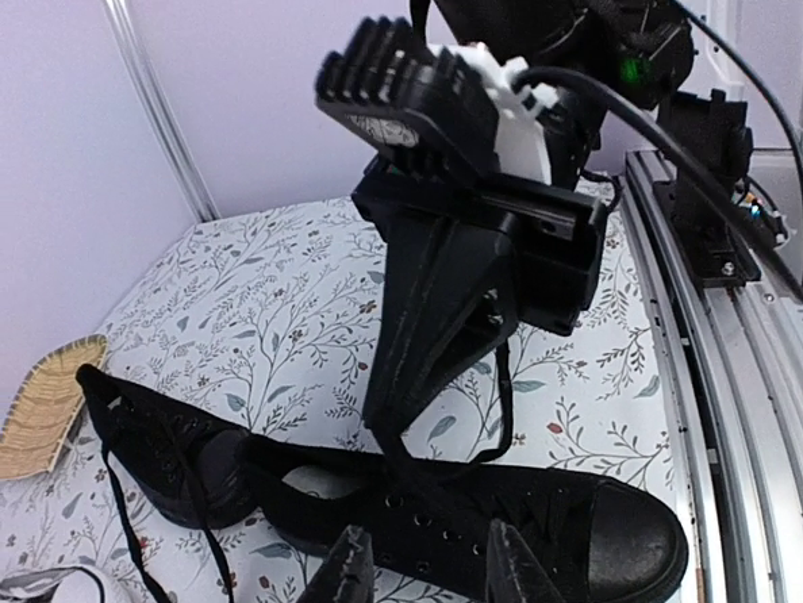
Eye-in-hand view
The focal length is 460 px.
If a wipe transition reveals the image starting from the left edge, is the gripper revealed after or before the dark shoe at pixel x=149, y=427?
After.
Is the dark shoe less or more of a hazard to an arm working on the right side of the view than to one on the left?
Less.
